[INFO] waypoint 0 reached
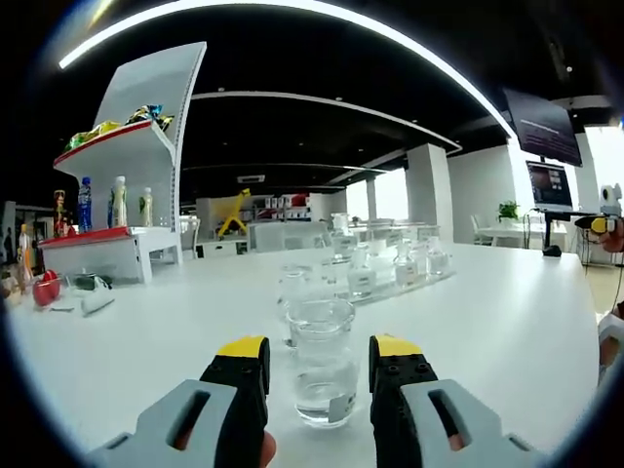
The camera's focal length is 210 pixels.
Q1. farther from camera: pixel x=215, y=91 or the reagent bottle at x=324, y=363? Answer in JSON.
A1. {"answer": "pixel x=215, y=91"}

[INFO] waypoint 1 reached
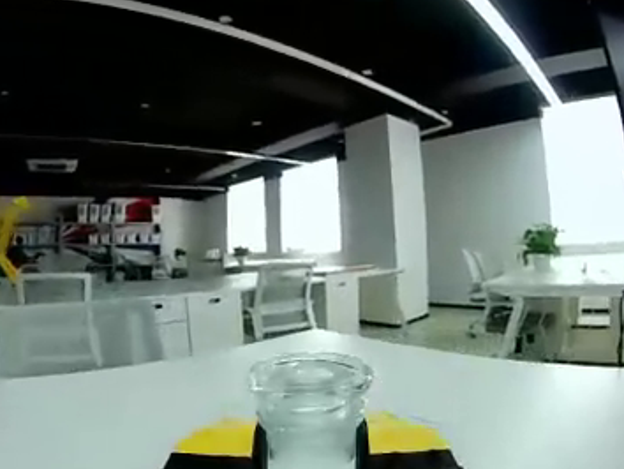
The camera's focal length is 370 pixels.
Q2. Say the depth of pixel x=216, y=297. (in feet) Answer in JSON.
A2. {"answer_ft": 7.7}

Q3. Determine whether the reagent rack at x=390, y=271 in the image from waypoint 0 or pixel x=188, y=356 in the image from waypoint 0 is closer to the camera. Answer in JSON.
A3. {"answer": "pixel x=188, y=356 in the image from waypoint 0"}

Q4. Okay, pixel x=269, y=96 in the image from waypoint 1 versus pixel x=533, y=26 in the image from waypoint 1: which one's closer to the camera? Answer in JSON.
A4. {"answer": "pixel x=533, y=26 in the image from waypoint 1"}

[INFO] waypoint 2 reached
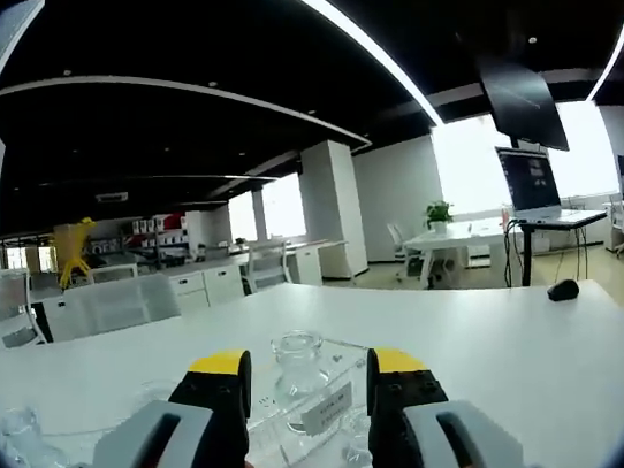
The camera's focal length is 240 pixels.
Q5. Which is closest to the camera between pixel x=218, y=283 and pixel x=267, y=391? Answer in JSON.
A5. {"answer": "pixel x=267, y=391"}

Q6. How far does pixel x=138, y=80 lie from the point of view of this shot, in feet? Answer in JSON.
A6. {"answer_ft": 5.3}

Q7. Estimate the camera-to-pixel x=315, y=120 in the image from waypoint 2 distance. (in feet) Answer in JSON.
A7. {"answer_ft": 11.5}

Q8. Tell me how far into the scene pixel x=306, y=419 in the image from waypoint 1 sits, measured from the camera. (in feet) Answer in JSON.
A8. {"answer_ft": 0.3}

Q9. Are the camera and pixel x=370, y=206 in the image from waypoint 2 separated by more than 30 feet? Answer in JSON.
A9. {"answer": false}

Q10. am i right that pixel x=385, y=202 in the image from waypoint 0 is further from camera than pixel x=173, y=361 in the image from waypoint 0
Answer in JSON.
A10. {"answer": true}

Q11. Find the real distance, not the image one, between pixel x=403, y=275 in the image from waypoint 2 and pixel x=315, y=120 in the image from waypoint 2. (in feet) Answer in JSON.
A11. {"answer_ft": 9.2}

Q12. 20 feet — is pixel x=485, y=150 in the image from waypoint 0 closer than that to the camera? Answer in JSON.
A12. {"answer": true}

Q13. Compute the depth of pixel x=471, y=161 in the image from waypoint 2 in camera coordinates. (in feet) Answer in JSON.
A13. {"answer_ft": 12.1}

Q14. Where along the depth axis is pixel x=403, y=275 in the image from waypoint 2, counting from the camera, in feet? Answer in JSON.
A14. {"answer_ft": 12.1}

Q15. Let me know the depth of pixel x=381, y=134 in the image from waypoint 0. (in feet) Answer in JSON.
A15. {"answer_ft": 12.3}

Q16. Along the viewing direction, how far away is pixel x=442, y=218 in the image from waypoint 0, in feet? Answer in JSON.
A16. {"answer_ft": 12.9}

